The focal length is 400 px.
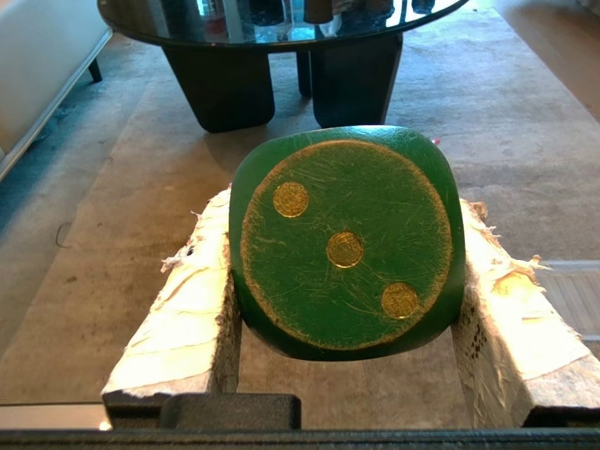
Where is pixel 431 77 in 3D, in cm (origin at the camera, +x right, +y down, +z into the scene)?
(48.0, -54.1, 146.0)

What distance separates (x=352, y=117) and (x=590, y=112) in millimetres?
783

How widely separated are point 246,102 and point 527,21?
1.38 metres

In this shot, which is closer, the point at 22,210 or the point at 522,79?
the point at 22,210

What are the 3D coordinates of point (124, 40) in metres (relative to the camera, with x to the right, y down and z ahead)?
(-0.828, -0.865, 1.880)

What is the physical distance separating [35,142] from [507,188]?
145.9 cm

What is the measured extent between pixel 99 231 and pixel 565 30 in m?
1.95

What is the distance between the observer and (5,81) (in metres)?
1.00

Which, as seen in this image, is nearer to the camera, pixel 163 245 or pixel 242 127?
pixel 163 245

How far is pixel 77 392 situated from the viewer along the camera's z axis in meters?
0.73

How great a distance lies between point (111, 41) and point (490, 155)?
1.76 metres

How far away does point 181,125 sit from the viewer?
53.25 inches

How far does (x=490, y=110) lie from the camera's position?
1.29m

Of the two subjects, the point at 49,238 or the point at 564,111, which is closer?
the point at 49,238

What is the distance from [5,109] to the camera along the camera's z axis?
0.99 meters

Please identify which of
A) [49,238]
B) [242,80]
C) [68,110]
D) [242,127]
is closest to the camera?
[49,238]

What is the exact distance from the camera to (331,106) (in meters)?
1.17

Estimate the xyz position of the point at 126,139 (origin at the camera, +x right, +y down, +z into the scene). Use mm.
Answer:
(-572, -281, 1315)

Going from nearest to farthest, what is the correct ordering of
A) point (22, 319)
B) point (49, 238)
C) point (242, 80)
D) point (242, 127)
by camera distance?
1. point (22, 319)
2. point (49, 238)
3. point (242, 80)
4. point (242, 127)

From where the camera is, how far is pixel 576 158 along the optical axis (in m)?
1.10

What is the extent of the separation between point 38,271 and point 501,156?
1.25 m

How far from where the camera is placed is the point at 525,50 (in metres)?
1.55

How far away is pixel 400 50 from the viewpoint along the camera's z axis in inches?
36.70
